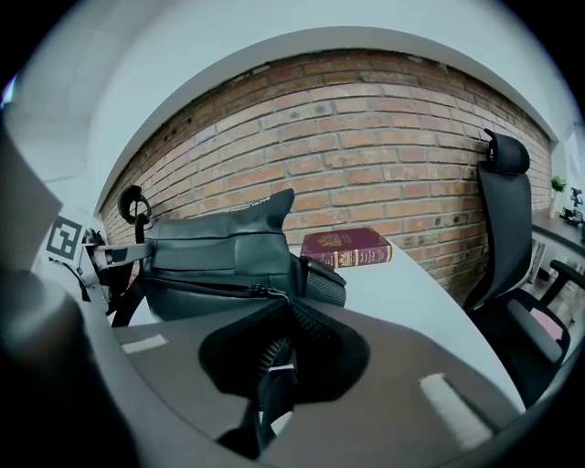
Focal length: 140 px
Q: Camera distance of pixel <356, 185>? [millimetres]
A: 393
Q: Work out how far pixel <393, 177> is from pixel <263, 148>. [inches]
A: 17.0
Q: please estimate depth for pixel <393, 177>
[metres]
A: 0.361
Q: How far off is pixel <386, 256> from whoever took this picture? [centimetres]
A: 27.9
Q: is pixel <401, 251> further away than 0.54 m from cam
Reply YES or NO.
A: NO.
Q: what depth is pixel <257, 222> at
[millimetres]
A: 139
